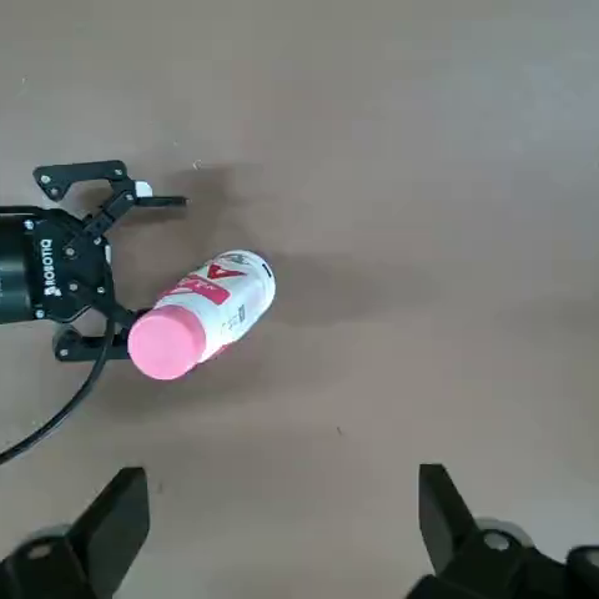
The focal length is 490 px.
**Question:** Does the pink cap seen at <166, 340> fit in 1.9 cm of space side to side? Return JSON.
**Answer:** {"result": false}

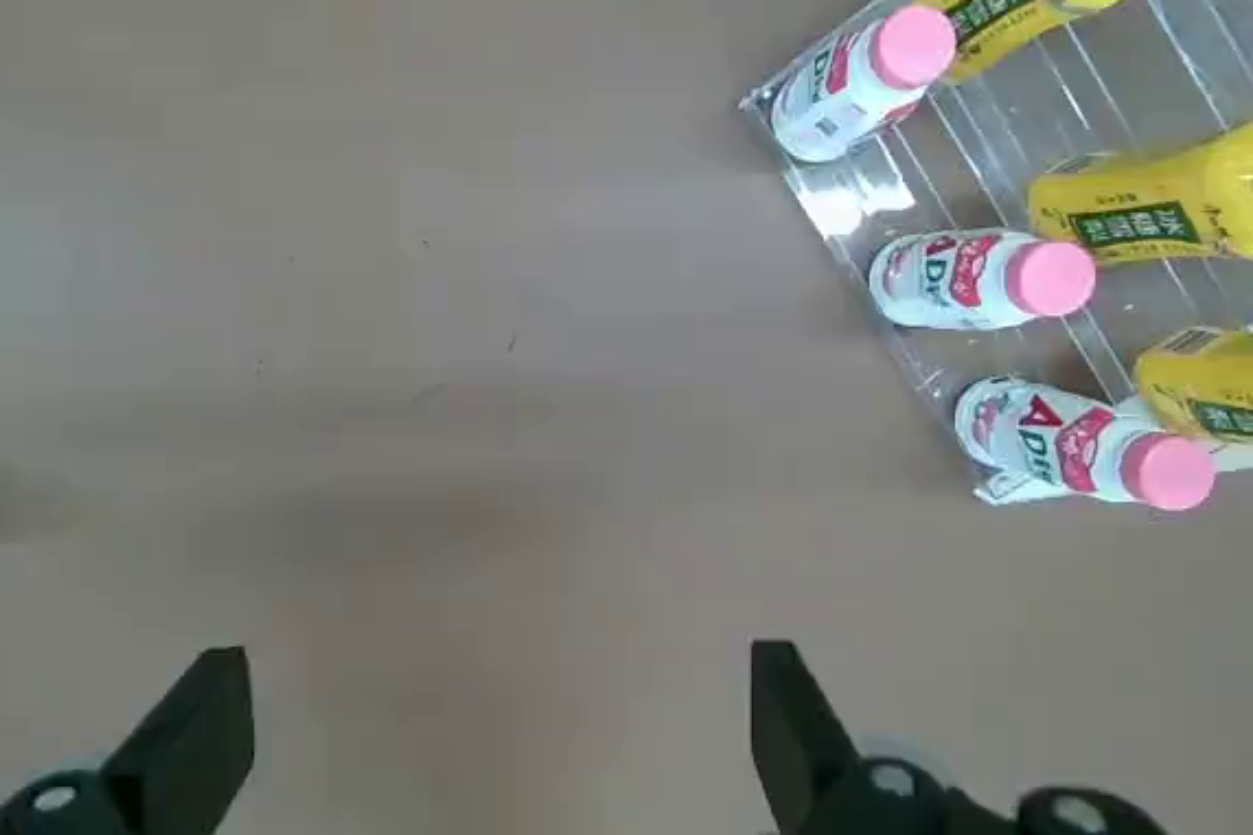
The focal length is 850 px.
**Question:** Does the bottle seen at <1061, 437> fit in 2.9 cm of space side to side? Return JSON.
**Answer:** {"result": false}

